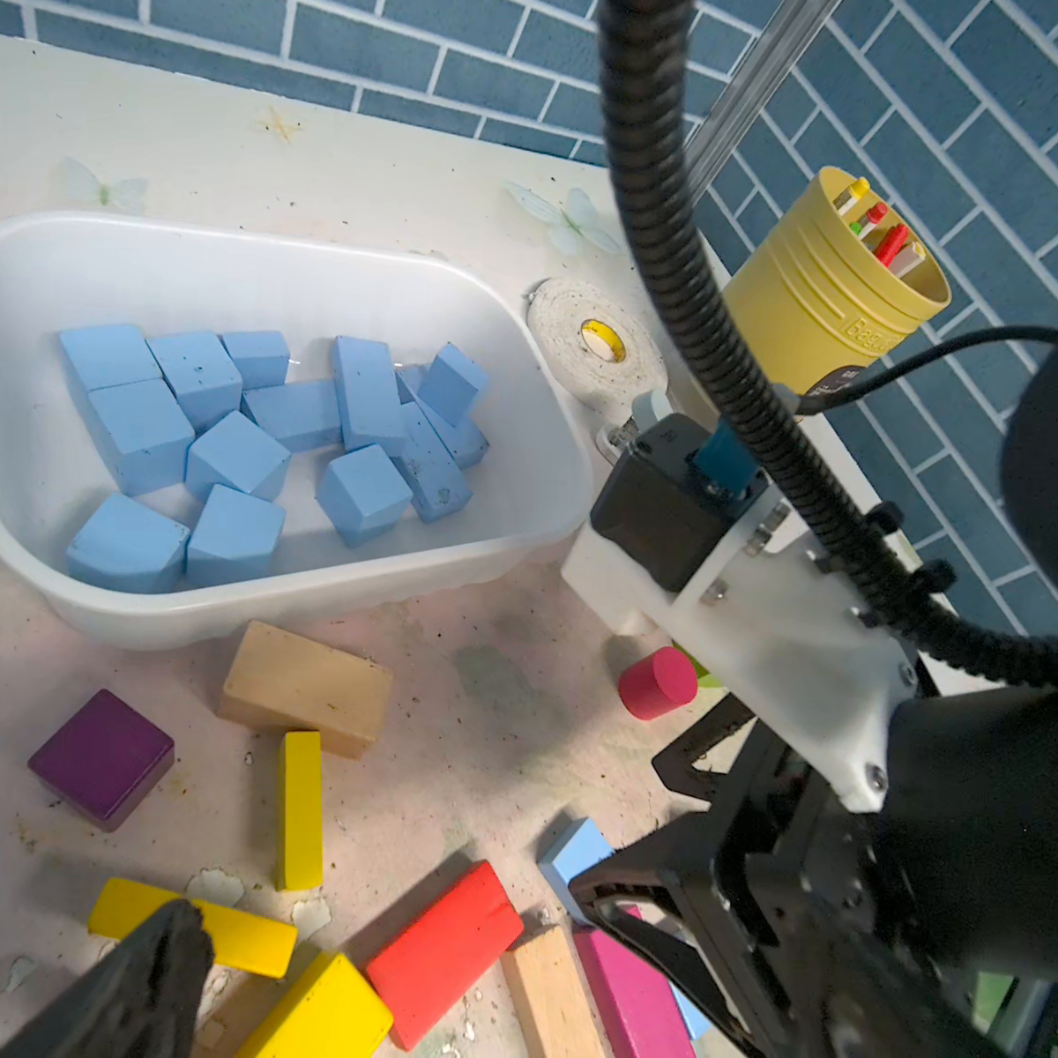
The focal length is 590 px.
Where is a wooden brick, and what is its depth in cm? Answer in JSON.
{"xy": [295, 685], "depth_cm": 22.3}
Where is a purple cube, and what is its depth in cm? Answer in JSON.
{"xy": [108, 755], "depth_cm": 19.0}
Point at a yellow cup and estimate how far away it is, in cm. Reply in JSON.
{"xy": [819, 306], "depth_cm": 37.7}
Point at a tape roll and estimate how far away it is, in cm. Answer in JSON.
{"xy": [595, 339], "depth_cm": 46.2}
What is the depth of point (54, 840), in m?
0.197
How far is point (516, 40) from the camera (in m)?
0.501
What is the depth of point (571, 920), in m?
0.260
